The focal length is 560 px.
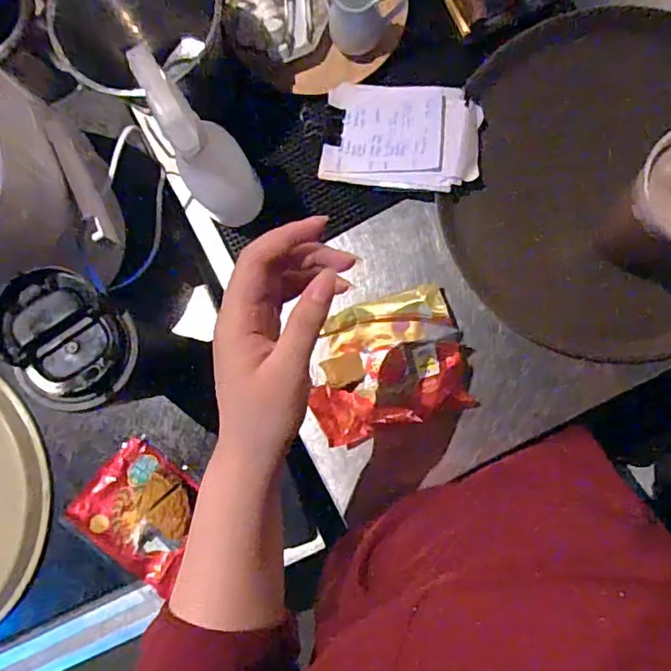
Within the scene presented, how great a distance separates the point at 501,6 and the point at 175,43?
350mm

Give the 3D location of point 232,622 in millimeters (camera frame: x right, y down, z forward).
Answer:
(-61, 170, 330)

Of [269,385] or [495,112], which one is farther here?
[495,112]

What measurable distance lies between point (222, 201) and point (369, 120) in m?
0.174

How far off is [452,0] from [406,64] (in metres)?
0.076

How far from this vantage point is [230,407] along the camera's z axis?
12.74 inches

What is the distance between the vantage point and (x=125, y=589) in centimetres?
59.6

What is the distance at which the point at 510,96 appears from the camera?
22.79 inches

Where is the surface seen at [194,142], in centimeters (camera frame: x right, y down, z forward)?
(-10.9, -15.0, 43.3)

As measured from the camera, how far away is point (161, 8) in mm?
583

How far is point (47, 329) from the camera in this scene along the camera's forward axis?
0.403 metres

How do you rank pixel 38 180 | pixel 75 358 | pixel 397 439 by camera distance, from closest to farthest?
pixel 75 358, pixel 38 180, pixel 397 439

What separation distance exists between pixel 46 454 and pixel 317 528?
0.307 m

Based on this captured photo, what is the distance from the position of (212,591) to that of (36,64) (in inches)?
25.12

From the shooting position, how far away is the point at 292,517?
1.884 feet

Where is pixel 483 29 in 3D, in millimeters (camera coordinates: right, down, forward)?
(157, -323, 588)

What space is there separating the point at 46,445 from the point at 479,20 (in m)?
0.649

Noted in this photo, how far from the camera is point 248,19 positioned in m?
0.581

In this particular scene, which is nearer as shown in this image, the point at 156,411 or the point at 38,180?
the point at 38,180

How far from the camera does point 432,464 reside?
562 mm

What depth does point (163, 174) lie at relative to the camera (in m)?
0.621

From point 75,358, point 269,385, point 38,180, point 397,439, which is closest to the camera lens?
point 269,385

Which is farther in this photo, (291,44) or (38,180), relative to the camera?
(291,44)
